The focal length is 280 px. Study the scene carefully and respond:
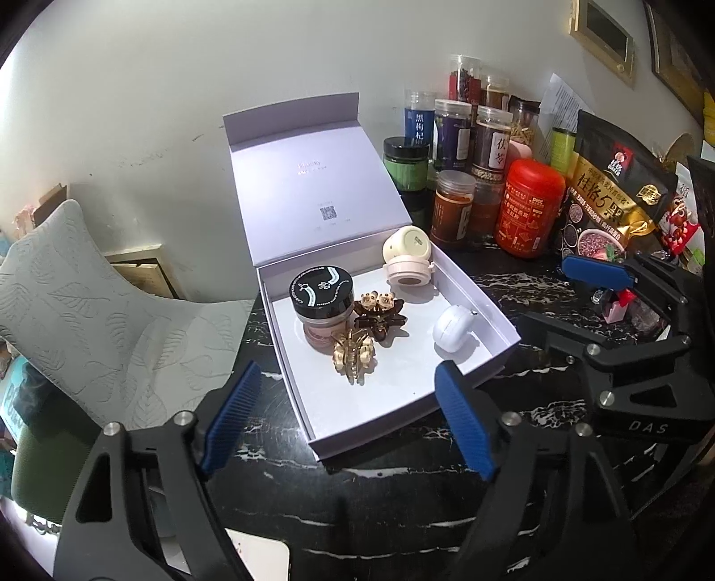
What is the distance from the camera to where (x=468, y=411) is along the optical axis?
0.077m

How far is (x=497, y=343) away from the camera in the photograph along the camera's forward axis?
27.1 cm

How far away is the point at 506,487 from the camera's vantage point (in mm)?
44

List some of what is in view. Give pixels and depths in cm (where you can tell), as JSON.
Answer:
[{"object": "grey cushioned chair", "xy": [89, 322]}, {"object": "black-lidded jar", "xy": [321, 292], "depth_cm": 27.9}, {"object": "open lilac gift box", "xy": [464, 375]}, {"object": "snack bag", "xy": [612, 196]}, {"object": "white round case", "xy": [452, 330], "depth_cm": 26.5}, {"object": "red canister", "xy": [529, 208], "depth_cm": 34.7}]

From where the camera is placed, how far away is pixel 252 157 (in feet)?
1.228

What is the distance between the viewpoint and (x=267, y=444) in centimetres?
22.9

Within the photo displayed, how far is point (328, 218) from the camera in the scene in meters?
0.361

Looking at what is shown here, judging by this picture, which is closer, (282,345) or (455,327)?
(455,327)

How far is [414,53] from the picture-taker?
35.4 cm

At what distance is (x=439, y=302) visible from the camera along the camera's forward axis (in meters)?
0.347

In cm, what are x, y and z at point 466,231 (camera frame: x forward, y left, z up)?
(43.5, -20.1, 9.4)

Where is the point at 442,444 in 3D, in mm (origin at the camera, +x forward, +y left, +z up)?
(222, -90, -151)

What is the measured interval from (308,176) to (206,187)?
344 millimetres

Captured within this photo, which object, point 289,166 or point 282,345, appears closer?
point 282,345

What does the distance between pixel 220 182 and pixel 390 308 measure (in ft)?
1.636

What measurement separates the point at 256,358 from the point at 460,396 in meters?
0.269

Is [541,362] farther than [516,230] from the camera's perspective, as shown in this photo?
No

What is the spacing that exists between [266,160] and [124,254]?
70.4 centimetres
